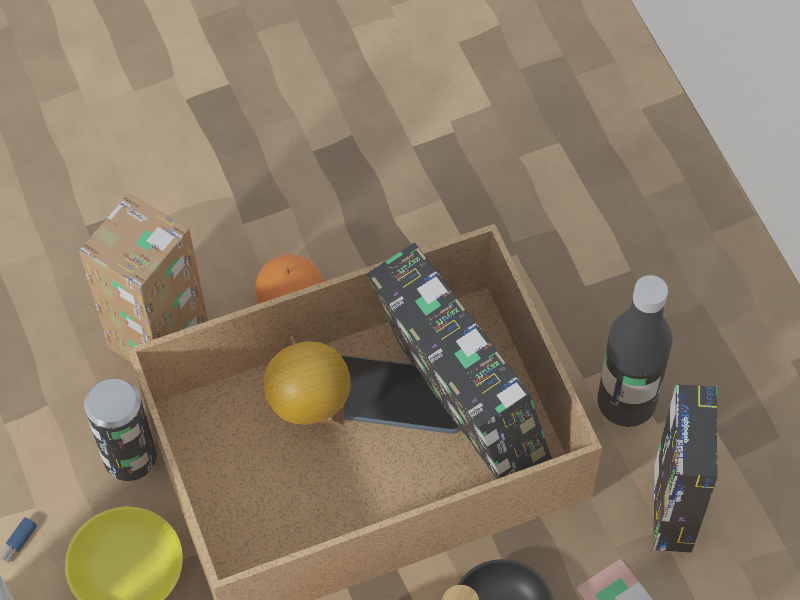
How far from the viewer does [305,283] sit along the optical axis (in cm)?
196.3

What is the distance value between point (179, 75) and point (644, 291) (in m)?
0.658

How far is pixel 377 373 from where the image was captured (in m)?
1.968

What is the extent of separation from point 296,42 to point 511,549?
644mm

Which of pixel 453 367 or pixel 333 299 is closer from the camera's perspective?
pixel 453 367

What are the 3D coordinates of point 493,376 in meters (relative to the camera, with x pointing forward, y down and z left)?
(1.777, 0.070, -0.085)

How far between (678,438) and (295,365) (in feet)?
1.191

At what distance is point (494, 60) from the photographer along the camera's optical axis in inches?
85.22

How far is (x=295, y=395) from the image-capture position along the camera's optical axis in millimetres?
1823

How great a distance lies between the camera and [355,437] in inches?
76.53

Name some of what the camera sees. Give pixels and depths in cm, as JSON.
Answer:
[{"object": "bowl", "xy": [124, 556], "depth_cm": 188.4}, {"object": "can", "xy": [120, 428], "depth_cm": 181.6}]

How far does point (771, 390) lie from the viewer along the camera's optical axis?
6.457 ft

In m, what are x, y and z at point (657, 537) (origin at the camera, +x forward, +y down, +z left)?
(1.857, 0.227, -0.246)

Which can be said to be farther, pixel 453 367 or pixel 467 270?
pixel 467 270

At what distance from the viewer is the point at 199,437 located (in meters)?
1.945

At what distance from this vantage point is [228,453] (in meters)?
1.937

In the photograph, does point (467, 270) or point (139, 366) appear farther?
point (467, 270)

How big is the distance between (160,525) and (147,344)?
17.7 centimetres
